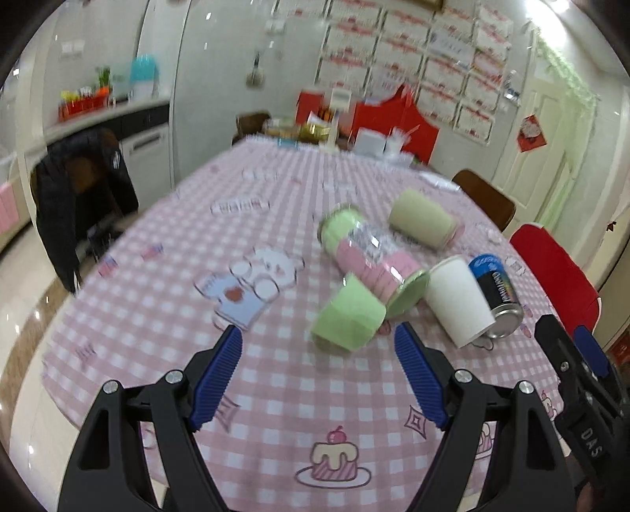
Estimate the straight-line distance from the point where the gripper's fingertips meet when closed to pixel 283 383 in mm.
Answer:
80

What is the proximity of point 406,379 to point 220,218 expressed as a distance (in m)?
0.316

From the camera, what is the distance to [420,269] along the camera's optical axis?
0.703 ft

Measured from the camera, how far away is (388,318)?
0.782 ft

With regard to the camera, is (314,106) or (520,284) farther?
(314,106)

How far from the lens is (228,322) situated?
0.682 feet

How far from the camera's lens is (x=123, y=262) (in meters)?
0.225

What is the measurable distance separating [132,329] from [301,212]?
0.981 ft

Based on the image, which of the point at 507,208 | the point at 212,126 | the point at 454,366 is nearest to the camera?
the point at 454,366

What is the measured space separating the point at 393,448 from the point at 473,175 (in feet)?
3.774

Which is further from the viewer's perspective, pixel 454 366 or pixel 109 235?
pixel 109 235

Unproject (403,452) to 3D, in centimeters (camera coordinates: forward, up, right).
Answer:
(13.9, -14.9, 6.8)

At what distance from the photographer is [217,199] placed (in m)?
0.375

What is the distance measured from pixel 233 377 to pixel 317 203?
1.083 feet

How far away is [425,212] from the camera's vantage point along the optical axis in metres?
0.351

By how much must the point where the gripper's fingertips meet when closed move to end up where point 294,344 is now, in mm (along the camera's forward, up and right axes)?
(75, -37, -19)

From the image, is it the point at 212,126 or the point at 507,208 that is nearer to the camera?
the point at 507,208

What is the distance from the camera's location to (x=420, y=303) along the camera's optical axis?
0.913 ft

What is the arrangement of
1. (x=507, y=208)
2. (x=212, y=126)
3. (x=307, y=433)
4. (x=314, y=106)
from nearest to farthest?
(x=307, y=433) < (x=507, y=208) < (x=314, y=106) < (x=212, y=126)

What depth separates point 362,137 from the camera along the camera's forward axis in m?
0.836

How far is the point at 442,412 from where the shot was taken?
0.063 metres

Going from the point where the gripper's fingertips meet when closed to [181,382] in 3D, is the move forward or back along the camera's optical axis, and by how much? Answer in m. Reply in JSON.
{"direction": "back", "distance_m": 0.064}

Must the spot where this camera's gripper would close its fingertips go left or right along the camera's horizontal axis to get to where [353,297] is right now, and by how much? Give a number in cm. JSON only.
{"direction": "right", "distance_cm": 2.9}

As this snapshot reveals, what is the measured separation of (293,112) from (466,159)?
105.4 cm

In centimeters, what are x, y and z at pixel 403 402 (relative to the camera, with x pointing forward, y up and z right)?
(17.6, -12.1, 7.5)

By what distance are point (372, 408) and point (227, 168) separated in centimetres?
52.1

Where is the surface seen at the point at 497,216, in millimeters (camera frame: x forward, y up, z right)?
(720, 175, 686)
